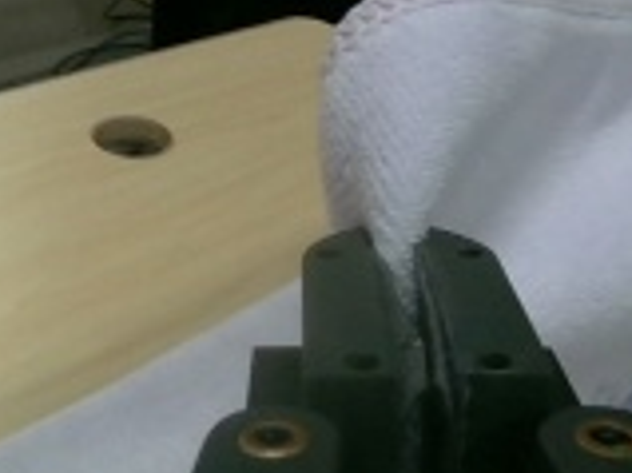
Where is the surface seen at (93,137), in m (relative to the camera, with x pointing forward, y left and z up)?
(0.531, 0.137, 0.061)

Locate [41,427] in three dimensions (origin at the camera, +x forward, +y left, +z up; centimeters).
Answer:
(34.3, 11.0, -7.6)

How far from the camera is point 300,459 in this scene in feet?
0.221

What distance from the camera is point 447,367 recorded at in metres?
0.082

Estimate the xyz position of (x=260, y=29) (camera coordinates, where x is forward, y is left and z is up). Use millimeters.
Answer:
(695, 45, 166)

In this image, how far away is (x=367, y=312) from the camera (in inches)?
3.52

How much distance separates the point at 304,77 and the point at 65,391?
1.136 ft

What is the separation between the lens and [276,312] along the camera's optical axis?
42.6 centimetres

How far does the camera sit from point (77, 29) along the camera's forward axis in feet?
6.718

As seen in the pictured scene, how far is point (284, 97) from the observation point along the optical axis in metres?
0.613

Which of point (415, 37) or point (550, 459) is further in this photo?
point (415, 37)

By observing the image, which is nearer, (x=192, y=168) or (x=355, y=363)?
(x=355, y=363)

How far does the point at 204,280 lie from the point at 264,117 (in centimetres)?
17.7

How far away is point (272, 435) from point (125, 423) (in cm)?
29.7

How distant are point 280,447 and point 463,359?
0.020 meters

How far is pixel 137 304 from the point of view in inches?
16.46

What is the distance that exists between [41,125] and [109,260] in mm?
136

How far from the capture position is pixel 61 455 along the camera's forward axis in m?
0.335

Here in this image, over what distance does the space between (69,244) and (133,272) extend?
3.8 cm

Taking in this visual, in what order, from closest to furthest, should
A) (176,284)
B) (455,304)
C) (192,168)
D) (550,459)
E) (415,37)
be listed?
1. (550,459)
2. (455,304)
3. (415,37)
4. (176,284)
5. (192,168)

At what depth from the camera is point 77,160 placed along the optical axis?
1.657ft

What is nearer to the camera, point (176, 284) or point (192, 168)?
point (176, 284)

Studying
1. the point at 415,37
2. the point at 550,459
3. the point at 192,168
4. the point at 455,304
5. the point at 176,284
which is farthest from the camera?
the point at 192,168
